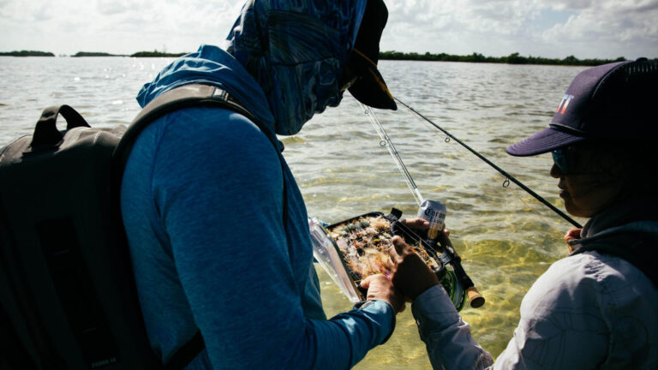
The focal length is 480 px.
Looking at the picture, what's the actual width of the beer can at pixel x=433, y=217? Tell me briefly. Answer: Around 0.07 m, I'd say.
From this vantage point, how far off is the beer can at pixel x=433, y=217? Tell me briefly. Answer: About 1.28 m from the camera.
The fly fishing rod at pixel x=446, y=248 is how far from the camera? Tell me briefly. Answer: About 1.23 m from the camera.
